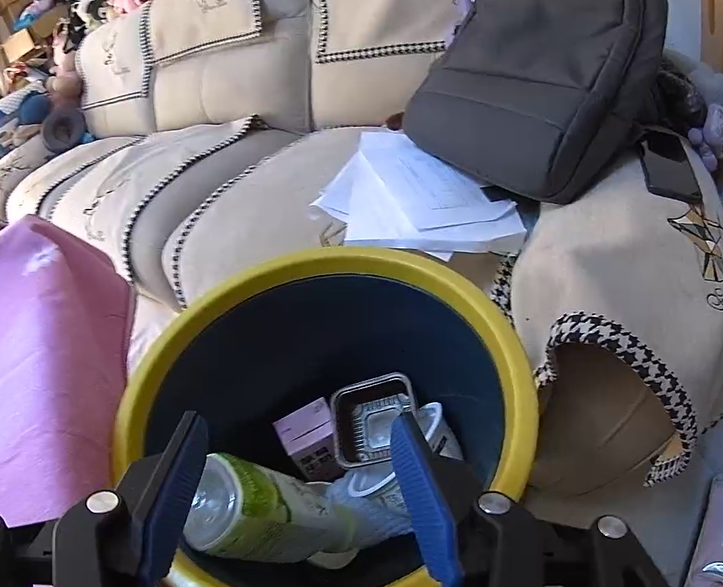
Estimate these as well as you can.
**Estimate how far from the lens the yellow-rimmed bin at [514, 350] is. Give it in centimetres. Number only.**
20.8

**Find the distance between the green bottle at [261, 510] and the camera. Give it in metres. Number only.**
0.190

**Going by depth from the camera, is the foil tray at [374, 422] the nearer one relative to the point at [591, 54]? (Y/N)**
Y.

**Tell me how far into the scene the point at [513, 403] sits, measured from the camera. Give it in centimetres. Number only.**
19.1

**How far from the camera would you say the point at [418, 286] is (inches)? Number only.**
10.5

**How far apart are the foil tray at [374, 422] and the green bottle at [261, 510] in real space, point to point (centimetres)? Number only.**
16.2

